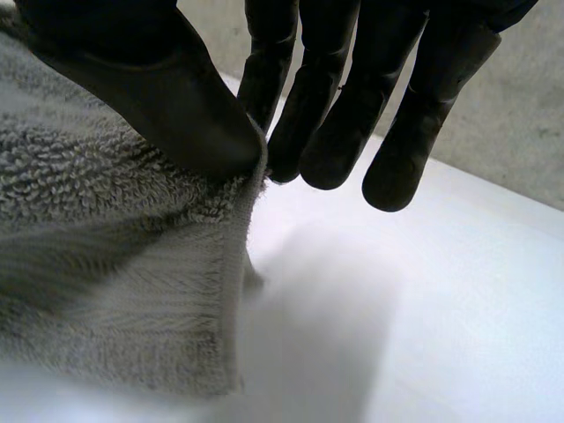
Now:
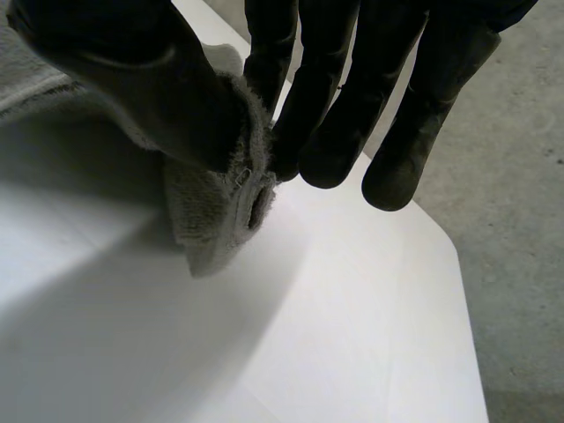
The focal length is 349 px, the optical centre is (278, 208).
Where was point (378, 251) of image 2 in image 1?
[538, 275]
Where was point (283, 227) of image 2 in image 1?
[446, 281]
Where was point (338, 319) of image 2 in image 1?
[550, 362]
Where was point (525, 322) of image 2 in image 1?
out of view
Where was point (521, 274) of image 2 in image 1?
out of view
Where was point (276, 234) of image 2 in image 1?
[445, 290]
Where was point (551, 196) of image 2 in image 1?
out of view
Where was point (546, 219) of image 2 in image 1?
out of view
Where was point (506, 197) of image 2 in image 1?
out of view
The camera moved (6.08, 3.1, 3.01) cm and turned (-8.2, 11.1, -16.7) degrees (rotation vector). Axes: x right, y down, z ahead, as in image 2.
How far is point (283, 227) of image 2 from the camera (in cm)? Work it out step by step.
Same point in image 1: (446, 281)
Lens distortion: small
With the camera's turn undone = (446, 281) rotated by (8.2, -11.1, 16.7) degrees = (348, 259)
Shift in x = 348 - 283 = 65 px
Pixels from centre = 348 - 278 = 70 px
Depth = (focal length * move right - pixels from centre * move ahead) / shift = (349 * 6.08 - 70 * 3.01) / 65 = (2121.92 - 210.7) / 65 = 1911.22 / 65 = 29.4 cm
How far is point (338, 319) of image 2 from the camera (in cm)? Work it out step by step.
Same point in image 1: (550, 362)
Lens distortion: small
With the camera's turn undone = (550, 362) rotated by (8.2, -11.1, 16.7) degrees = (405, 344)
Shift in x = 405 - 338 = 67 px
Pixels from centre = 405 - 278 = 127 px
Depth = (focal length * move right - pixels from centre * move ahead) / shift = (349 * 6.08 - 127 * 3.01) / 67 = (2121.92 - 382.27) / 67 = 1739.65 / 67 = 26.0 cm
